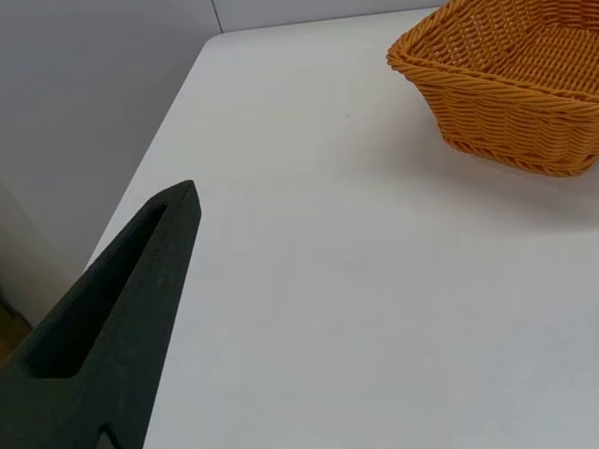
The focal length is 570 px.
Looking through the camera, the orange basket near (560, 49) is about 53.6cm away.
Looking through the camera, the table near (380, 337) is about 35.1cm away.
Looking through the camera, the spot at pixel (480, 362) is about 32.4cm away.
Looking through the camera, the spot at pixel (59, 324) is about 8.8cm away.
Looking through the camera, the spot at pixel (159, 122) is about 79.9cm away.
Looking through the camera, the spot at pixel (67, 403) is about 7.4cm away.
